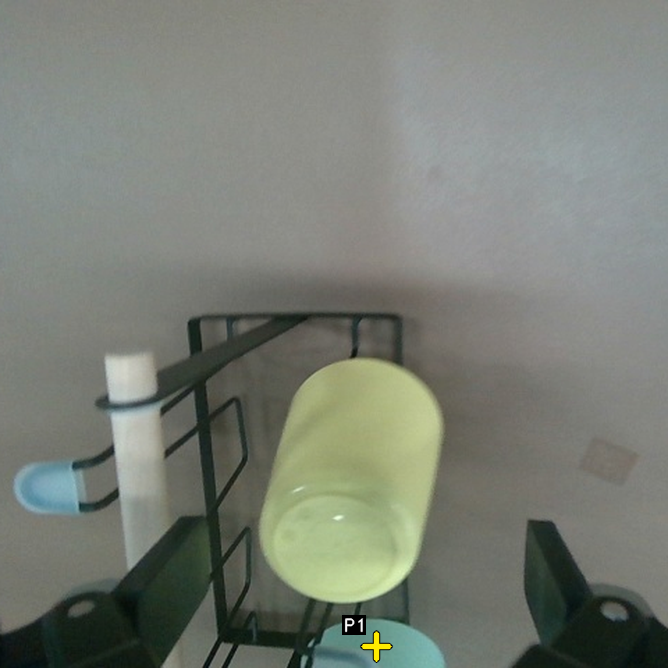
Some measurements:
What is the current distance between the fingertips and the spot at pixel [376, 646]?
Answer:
162 mm
